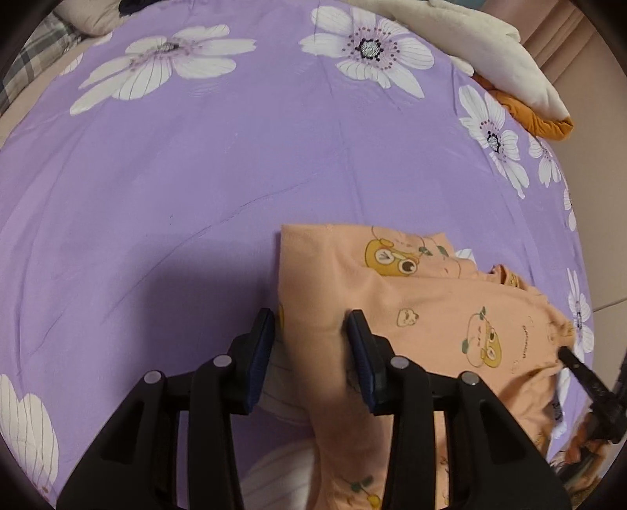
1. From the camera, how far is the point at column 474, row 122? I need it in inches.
13.0 inches
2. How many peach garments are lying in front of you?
Just one
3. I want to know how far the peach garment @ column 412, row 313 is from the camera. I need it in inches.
4.9 inches
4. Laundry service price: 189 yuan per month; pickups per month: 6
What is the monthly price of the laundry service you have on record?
The laundry service costs 189 yuan per month.
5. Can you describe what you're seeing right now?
A peach garment with small cartoon prints lies on a purple sheet with white flowers, with black gripper jaws in front of it and another gripper at the right edge.
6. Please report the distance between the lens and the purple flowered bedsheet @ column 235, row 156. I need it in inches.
5.8 inches
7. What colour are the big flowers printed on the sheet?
White
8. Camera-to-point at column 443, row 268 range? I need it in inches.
5.6 inches
